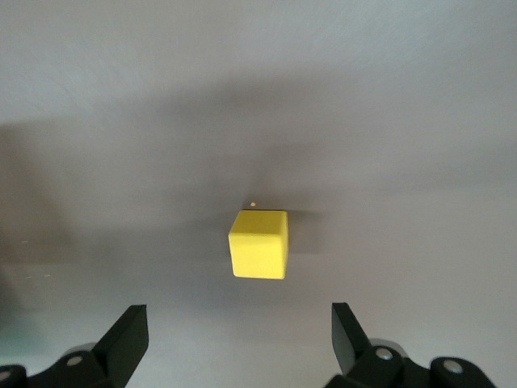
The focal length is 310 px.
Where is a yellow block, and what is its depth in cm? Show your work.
Pixel: (258, 245)
Opposite edges: (258, 209), (258, 278)
Size in pixels = 278 - 209 = 69 px
Physical size ~ 6.8 cm
Depth = focal length * physical size / size in pixels = 310 * 6.8 / 69 = 30.6 cm
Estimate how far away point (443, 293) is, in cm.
32.9
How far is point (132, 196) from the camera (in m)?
0.35
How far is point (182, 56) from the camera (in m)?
0.28
